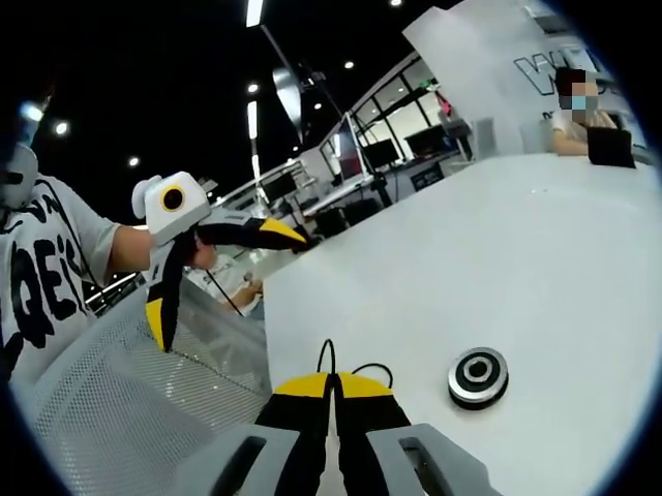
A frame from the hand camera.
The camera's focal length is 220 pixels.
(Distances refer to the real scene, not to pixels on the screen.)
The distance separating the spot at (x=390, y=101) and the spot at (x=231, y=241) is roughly 157 inches.
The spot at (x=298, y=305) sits 14 inches from the camera.
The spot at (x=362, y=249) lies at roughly 18 inches from the camera.
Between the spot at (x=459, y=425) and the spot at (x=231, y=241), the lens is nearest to the spot at (x=459, y=425).
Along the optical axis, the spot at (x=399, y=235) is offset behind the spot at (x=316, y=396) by 14 inches.
